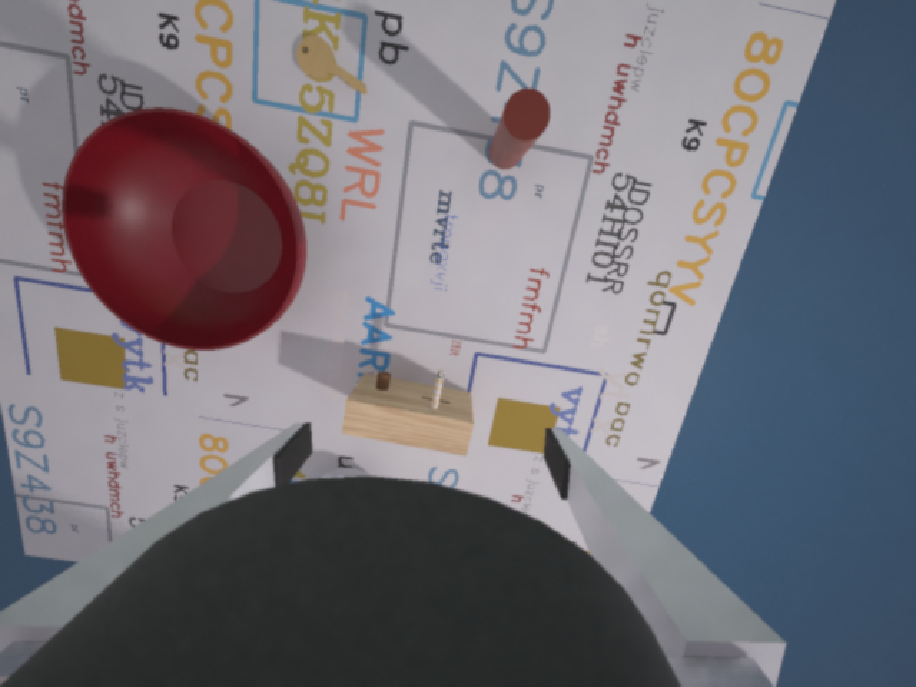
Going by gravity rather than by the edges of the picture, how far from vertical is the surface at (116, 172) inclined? Roughly 28 degrees.
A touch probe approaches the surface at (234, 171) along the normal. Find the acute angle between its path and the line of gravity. Roughly 36 degrees.
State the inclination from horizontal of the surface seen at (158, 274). Roughly 42 degrees.
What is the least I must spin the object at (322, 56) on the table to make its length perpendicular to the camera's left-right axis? Roughly 49 degrees.
